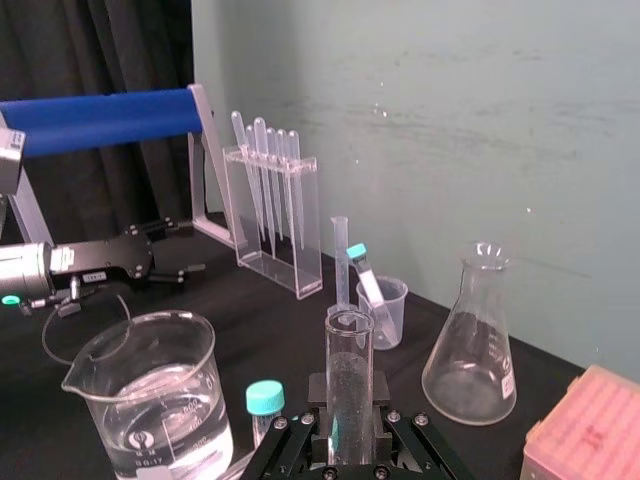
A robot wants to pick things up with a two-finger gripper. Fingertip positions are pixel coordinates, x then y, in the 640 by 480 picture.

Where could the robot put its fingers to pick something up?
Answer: [[442, 288], [517, 301]]

